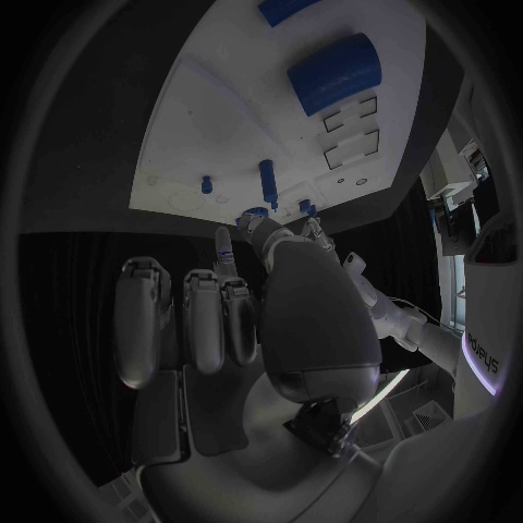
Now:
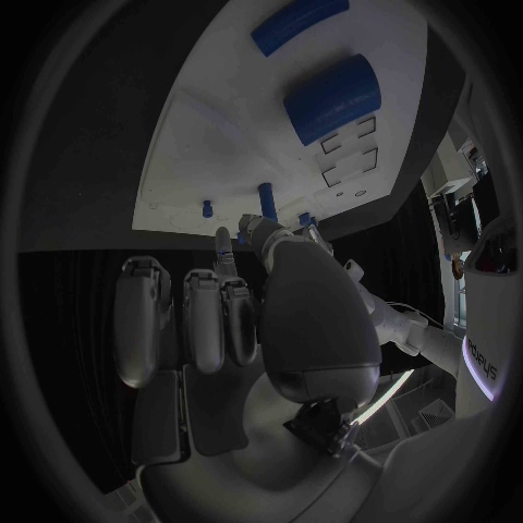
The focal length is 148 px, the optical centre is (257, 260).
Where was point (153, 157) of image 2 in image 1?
[154, 124]
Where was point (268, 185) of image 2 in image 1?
[269, 163]
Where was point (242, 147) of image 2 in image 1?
[244, 118]
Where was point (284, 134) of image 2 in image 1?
[287, 110]
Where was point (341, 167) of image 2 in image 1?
[343, 148]
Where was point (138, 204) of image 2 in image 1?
[137, 180]
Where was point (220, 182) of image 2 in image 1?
[221, 156]
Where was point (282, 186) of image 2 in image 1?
[284, 166]
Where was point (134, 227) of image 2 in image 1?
[132, 205]
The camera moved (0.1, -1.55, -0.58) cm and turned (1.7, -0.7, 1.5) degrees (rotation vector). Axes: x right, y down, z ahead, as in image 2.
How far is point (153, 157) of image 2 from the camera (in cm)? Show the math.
Same point in image 1: (154, 124)
Lens distortion: too large to triangulate
Depth by eye ~ 8.9 cm
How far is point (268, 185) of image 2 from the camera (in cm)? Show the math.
Same point in image 1: (269, 163)
Lens distortion: too large to triangulate
Depth by eye ~ 16.2 cm
